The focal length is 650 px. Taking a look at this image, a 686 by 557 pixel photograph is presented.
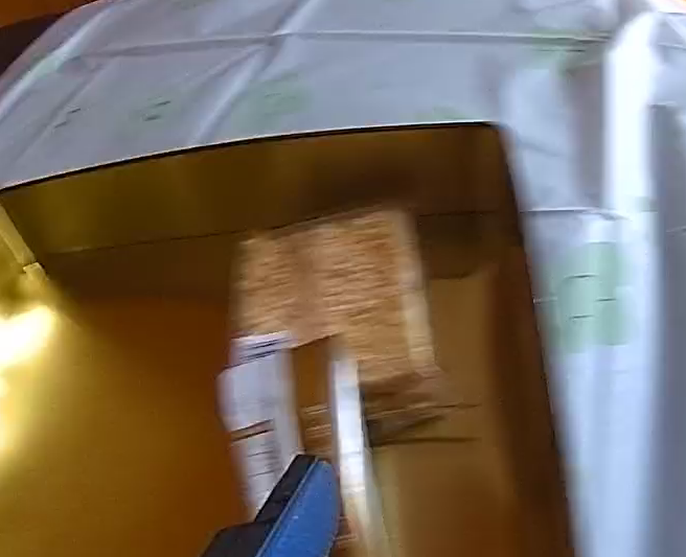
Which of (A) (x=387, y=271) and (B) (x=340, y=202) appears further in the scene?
(B) (x=340, y=202)

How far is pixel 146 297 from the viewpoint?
1.020 ft

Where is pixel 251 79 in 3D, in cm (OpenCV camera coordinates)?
(-6.8, -13.4, 42.9)

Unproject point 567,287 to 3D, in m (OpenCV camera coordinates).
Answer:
(0.093, 0.004, 0.258)

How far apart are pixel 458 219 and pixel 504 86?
0.389 ft

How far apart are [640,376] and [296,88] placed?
0.930 feet

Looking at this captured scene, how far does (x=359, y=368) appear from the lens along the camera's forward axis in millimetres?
219

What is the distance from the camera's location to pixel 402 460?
22.8 centimetres

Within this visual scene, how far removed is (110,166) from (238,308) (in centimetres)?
11.0

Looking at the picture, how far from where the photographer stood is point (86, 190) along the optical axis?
0.313 meters

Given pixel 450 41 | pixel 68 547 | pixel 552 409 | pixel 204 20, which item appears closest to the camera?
pixel 552 409

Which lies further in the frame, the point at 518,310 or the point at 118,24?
the point at 118,24

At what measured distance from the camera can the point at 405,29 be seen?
0.436 m

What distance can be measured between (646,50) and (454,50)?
127 millimetres

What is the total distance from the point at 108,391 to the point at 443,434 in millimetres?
154

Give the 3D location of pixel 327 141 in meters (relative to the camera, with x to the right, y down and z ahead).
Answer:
(-0.008, -0.060, 0.281)

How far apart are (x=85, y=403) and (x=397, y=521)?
0.508 feet

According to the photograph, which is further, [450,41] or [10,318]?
[450,41]

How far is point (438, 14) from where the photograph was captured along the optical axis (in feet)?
1.461

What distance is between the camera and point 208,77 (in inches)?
17.60

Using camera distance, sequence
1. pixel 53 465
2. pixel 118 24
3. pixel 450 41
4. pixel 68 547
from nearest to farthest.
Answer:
1. pixel 68 547
2. pixel 53 465
3. pixel 450 41
4. pixel 118 24

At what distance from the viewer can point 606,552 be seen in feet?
0.616

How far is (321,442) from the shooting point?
200 mm
